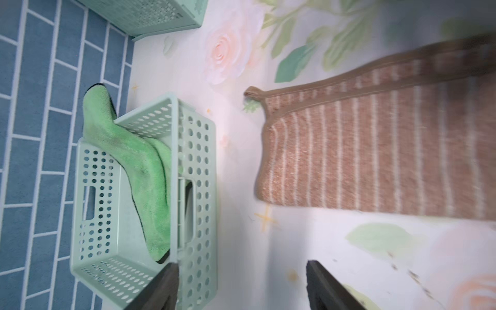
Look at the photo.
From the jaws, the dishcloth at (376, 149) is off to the right as seen in the photo.
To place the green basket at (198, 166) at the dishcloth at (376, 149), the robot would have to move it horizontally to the right in the image.
